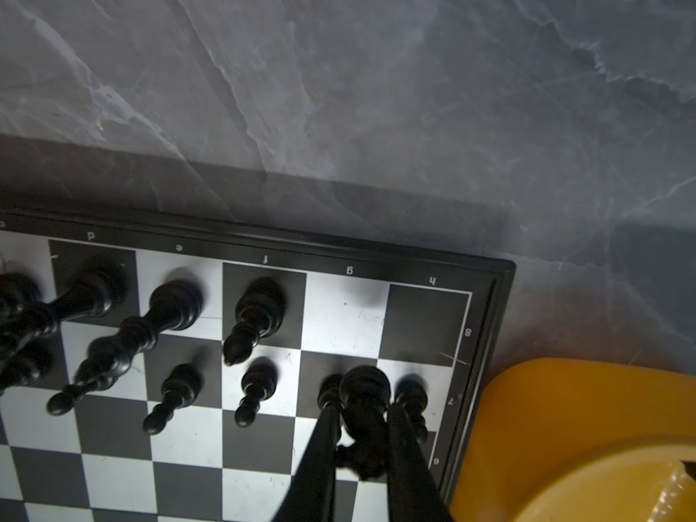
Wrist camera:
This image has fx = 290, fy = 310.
Which half of the frame is the better place to drop a tool that must not touch the black pawn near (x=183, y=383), right or left?
A) left
B) right

B)

Does hugging the left side of the frame give more or less clearance from the black pawn than hugging the right side?
A) more
B) less

B)

For the longest reach from an image edge to the shallow yellow plastic tray near (x=586, y=433), should the arm enter from the right or left edge?
A) left
B) right

A)

